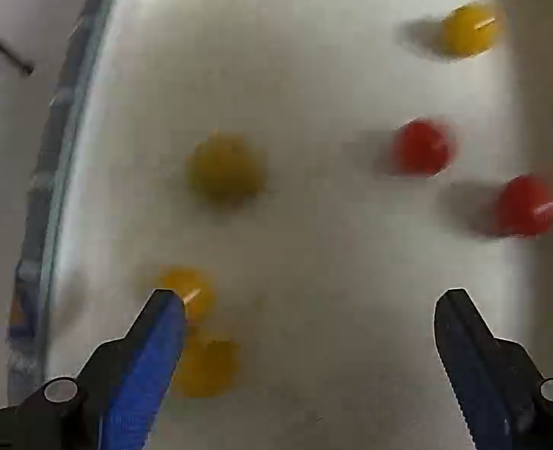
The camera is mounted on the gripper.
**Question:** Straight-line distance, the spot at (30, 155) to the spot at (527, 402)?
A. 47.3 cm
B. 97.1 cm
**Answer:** B.

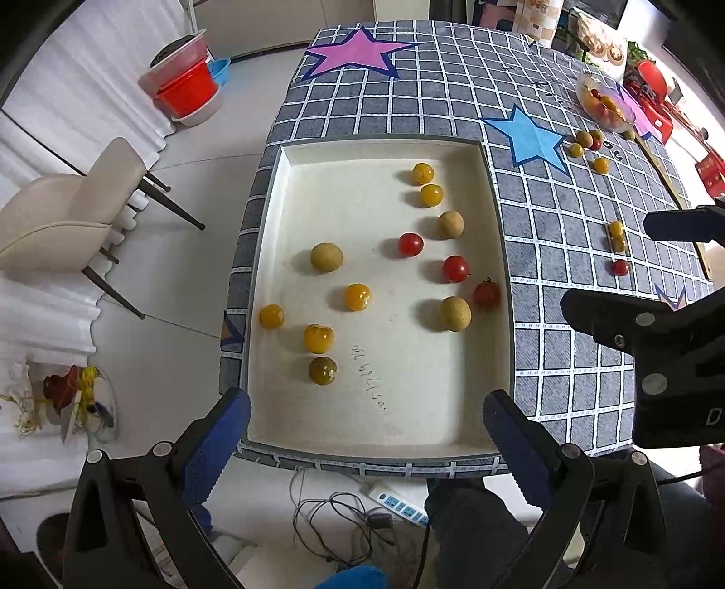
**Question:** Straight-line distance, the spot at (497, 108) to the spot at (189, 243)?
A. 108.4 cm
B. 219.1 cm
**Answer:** A.

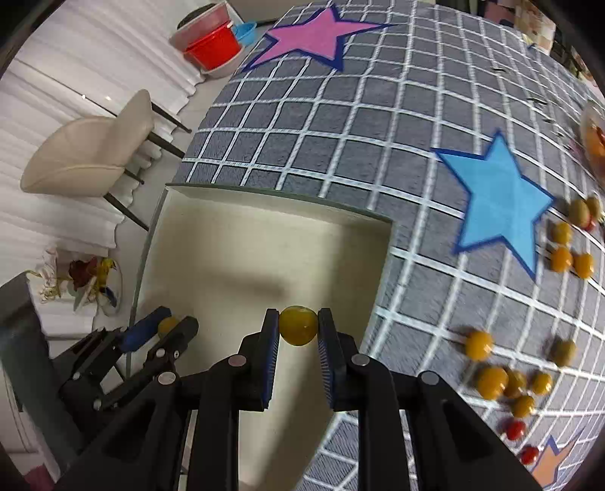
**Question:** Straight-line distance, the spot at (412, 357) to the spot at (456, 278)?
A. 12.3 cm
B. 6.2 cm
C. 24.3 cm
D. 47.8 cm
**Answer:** B.

